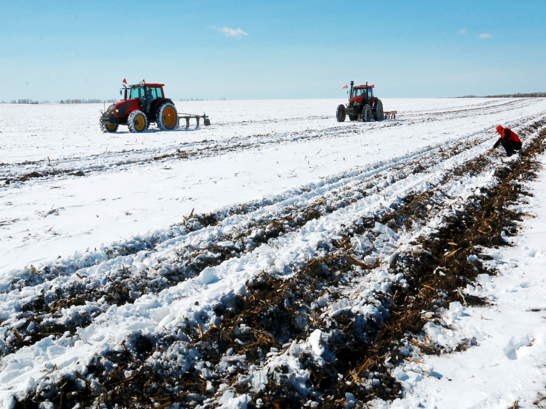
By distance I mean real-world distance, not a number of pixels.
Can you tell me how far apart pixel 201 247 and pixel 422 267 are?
227 centimetres

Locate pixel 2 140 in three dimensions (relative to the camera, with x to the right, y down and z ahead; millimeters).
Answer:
(-10795, -2577, 13905)

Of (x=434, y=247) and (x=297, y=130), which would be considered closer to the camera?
(x=434, y=247)

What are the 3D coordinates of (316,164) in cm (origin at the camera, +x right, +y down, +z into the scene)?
(103, -96, 831)

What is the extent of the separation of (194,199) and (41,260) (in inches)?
95.8

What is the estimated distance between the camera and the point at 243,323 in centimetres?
258

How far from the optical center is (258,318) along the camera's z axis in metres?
2.66

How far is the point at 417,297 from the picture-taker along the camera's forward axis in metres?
2.93

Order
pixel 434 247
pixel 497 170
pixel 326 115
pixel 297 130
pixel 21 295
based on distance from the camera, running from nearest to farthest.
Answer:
1. pixel 21 295
2. pixel 434 247
3. pixel 497 170
4. pixel 297 130
5. pixel 326 115

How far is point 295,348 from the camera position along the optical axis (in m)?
2.30

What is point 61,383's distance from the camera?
2.03 meters

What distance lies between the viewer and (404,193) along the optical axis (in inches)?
222

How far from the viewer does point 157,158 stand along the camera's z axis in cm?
908

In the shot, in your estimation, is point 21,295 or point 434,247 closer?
point 21,295

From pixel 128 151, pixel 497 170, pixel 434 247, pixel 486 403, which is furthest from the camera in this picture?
pixel 128 151

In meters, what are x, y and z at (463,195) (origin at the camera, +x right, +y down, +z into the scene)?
(3.04, -0.14, 5.55)

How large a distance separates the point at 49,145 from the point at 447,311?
13.7m

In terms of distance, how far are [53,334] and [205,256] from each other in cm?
144

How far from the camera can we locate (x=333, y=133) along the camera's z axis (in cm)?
1476

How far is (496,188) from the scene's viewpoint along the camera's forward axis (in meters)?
5.98

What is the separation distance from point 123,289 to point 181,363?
1.07m

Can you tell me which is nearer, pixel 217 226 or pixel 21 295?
pixel 21 295

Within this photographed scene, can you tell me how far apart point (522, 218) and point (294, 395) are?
4.20 meters
